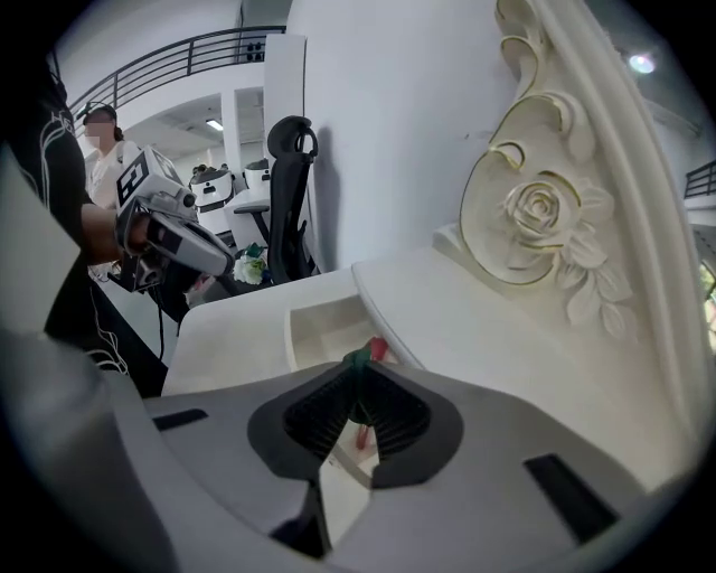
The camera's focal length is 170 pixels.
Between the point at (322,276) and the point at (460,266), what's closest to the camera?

the point at (460,266)

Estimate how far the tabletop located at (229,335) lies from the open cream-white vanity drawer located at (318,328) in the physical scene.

146 millimetres

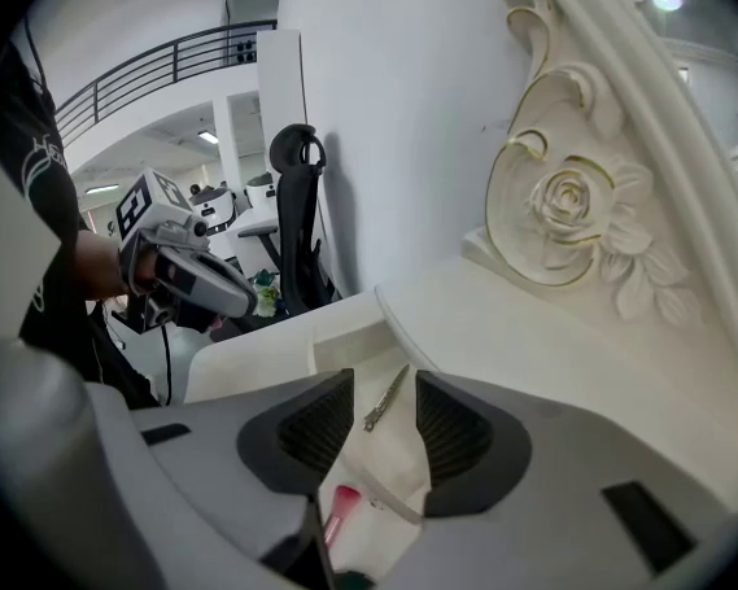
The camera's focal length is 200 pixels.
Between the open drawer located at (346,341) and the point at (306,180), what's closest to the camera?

the open drawer located at (346,341)

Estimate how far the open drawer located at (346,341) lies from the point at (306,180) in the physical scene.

711 millimetres

